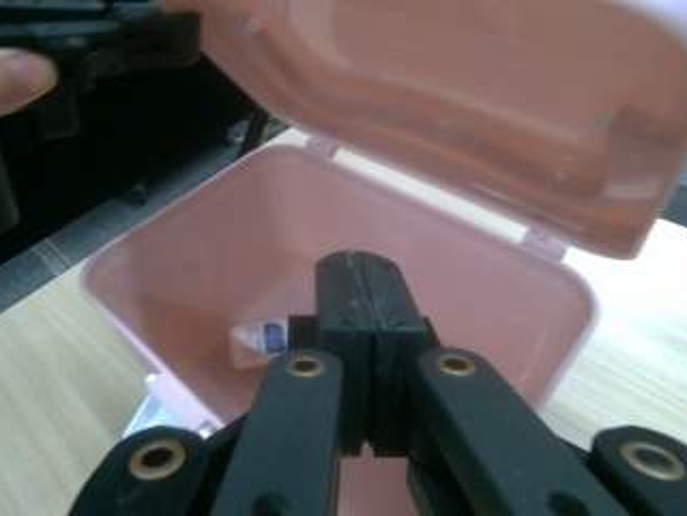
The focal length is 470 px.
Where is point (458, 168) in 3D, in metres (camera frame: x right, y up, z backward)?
(0.060, 0.047, -0.251)

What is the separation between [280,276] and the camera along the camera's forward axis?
1.245 feet

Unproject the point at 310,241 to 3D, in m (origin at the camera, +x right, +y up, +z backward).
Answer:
(-0.025, 0.012, -0.345)

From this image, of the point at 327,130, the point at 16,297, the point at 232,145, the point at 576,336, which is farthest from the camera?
the point at 232,145

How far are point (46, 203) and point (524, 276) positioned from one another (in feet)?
4.24

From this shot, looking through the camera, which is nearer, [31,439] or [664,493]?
[664,493]

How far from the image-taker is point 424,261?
0.919 feet

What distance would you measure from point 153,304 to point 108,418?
98 mm

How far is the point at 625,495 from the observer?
0.06m

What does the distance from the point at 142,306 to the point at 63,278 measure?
183 millimetres

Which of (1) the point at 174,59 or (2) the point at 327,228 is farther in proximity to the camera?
(2) the point at 327,228

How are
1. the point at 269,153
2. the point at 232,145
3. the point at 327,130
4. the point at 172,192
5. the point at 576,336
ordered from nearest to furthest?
1. the point at 576,336
2. the point at 327,130
3. the point at 269,153
4. the point at 172,192
5. the point at 232,145

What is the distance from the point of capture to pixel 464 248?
10.03 inches

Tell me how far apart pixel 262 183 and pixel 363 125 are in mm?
84

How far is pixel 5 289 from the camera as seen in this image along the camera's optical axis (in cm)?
123.0

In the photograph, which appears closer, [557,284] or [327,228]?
[557,284]

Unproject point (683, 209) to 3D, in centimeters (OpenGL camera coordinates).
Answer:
(92.0, 13.1, -132.7)

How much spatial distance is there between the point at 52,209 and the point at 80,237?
177mm

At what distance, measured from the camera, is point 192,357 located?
33.5 centimetres

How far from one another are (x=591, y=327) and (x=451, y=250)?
0.268ft

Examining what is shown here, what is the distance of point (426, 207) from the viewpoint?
25.6 cm

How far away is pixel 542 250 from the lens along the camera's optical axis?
23.2 centimetres

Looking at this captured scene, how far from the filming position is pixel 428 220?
0.26 m
